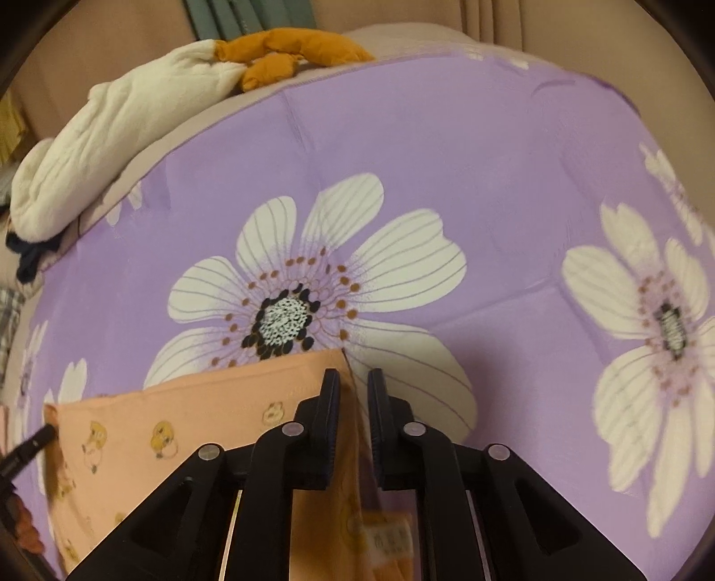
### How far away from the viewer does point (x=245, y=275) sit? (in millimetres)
The camera is 191 millimetres from point (x=245, y=275).

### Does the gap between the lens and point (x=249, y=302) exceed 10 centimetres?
yes

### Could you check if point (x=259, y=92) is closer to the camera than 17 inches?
yes

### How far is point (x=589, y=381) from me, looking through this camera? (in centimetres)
Approximately 10.8 centimetres.

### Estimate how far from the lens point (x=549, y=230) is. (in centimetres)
Around 16.2 centimetres.

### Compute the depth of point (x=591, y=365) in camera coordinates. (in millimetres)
Close to 112 millimetres.

